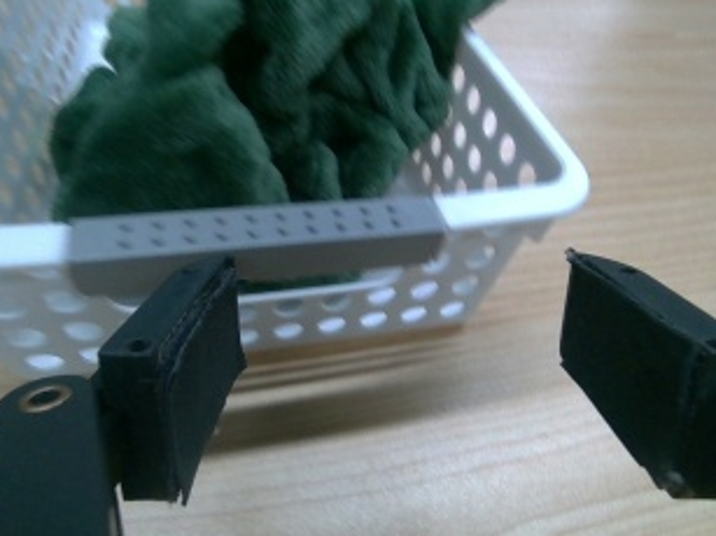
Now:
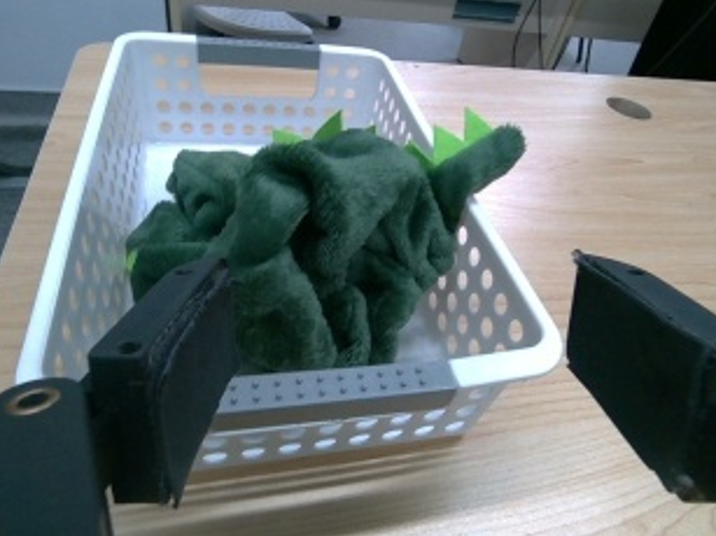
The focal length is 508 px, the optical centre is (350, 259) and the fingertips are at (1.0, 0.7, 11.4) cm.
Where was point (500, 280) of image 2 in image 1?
[507, 119]
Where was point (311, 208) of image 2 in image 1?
[249, 17]
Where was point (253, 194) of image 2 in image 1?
out of view
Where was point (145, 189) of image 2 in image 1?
[83, 66]
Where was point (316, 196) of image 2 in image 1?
out of view
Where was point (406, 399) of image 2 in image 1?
[378, 249]
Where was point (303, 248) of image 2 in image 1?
[244, 79]
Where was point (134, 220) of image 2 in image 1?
[65, 93]
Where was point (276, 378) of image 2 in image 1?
[189, 217]
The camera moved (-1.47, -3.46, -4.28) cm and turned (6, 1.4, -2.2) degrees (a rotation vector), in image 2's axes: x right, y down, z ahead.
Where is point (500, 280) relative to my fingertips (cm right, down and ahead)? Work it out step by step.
Same point in image 1: (507, 119)
Lens distortion: small
Corrected for the turn = (507, 119) rotated by (-6, -1.4, 2.2) degrees = (494, 181)
Shift in y = 181 - 280 = -99 px
Pixels from centre = 181 - 259 = -78 px
Depth = (focal length * move down - pixels from centre * move ahead) / shift = (508 * (-3.46) - (-78) * (-4.28)) / (-99) = (-1757.68 - 333.84) / (-99) = -2091.52 / (-99) = 21.1 cm
Right of the camera = (x - centre x) * depth / focal length = (500 - 350) * 21.1 / 508 = 6.2 cm
Down from the camera = (y - centre y) * depth / focal length = (280 - 259) * 21.1 / 508 = 0.9 cm
Offset = (right, down, depth) - fingertips = (6.2, 0.9, 21.1) - (1.0, 0.7, 11.4) = (5.2, 0.2, 9.7) cm
Between the fingers? no
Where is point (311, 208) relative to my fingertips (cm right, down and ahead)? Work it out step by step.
Same point in image 1: (249, 17)
Lens distortion: small
Corrected for the turn = (249, 17) rotated by (-6, -1.4, 2.2) degrees = (249, 75)
Shift in y = 75 - 208 = -133 px
Pixels from centre = 75 - 259 = -184 px
Depth = (focal length * move down - pixels from centre * move ahead) / shift = (508 * (-3.46) - (-184) * (-4.28)) / (-133) = (-1757.68 - 787.52) / (-133) = -2545.2 / (-133) = 19.1 cm
Right of the camera = (x - centre x) * depth / focal length = (311 - 350) * 19.1 / 508 = -1.5 cm
Down from the camera = (y - centre y) * depth / focal length = (208 - 259) * 19.1 / 508 = -1.9 cm
Offset = (right, down, depth) - fingertips = (-1.5, -1.9, 19.1) - (1.0, 0.7, 11.4) = (-2.5, -2.6, 7.7) cm
Between the fingers? no
